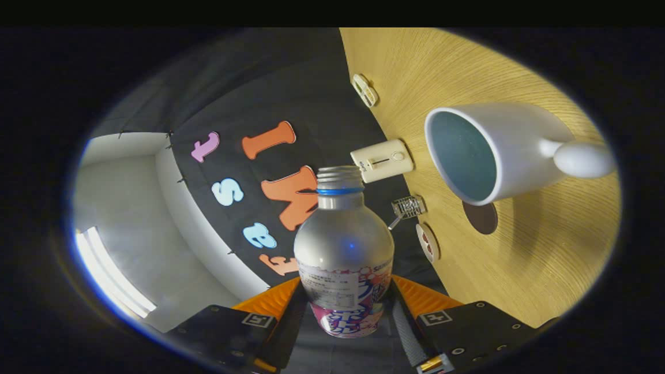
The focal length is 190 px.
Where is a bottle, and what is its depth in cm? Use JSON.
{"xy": [345, 246], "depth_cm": 9.4}
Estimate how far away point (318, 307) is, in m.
0.115
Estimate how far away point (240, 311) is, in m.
0.074
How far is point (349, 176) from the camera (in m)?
0.101
